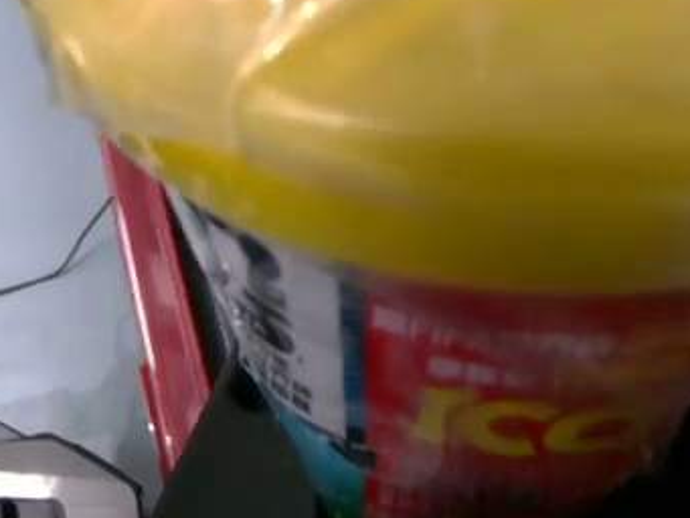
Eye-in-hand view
What's the range from the camera to the point at column 7, row 108? 4.4 ft.
Q: distance between the point at column 94, row 272 and the point at column 88, row 432? 0.9 ft.
Is it the case that the point at column 88, row 432 lies farther from the camera than the point at column 5, row 160? No.
Which is further into the scene, the point at column 69, row 377 or the point at column 61, row 162? The point at column 61, row 162.
Report the depth value at the point at column 19, row 274. 3.9 ft.
How far from the camera would you say the point at column 94, row 272 is? 4.0 ft.
What is the distance between the point at column 61, row 162 and the point at column 7, row 108, measured point to point? 0.6 ft.
